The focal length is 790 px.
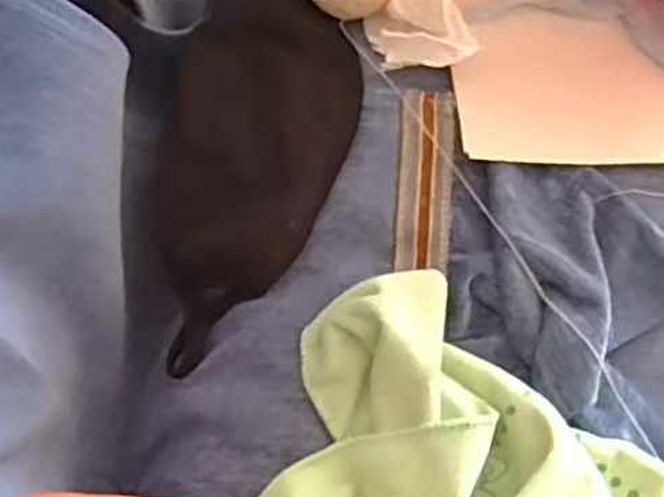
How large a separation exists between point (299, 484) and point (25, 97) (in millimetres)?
229

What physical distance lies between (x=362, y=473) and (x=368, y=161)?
162 millimetres

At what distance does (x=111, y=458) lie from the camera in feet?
1.465

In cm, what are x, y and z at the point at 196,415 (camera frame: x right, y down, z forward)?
(-7.1, 8.9, 41.0)

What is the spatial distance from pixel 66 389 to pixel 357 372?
16.3cm

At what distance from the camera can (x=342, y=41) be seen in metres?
0.457

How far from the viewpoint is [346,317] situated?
38.5cm

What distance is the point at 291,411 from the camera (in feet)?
1.299

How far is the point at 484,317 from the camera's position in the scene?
1.318 ft

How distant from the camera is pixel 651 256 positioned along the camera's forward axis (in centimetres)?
40.6

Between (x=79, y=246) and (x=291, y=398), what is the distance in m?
0.138

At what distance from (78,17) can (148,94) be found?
100mm

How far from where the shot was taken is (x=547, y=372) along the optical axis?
37.8 centimetres

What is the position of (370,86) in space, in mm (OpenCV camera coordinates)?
(22, -88, 442)

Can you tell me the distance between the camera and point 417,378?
0.361 meters

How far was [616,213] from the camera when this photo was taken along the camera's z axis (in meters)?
0.413

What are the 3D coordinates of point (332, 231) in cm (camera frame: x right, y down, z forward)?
(0.1, -0.8, 41.6)

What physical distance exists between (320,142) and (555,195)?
0.127m

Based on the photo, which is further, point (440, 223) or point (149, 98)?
point (149, 98)
